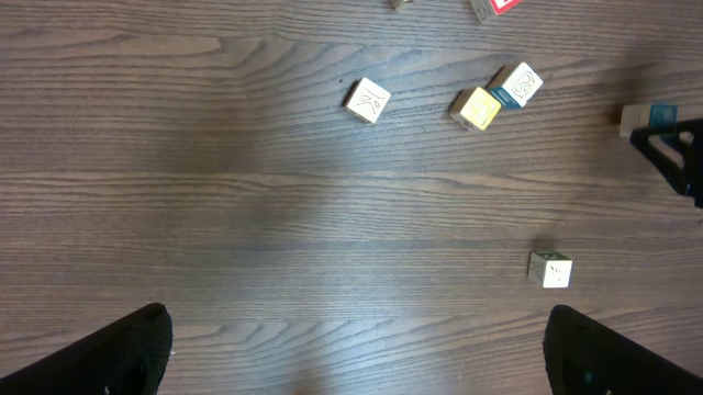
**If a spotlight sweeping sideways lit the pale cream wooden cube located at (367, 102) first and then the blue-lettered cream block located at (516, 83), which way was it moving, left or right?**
Right.

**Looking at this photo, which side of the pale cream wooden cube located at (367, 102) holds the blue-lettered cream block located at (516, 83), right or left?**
Right.

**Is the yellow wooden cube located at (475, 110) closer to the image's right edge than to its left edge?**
Yes.

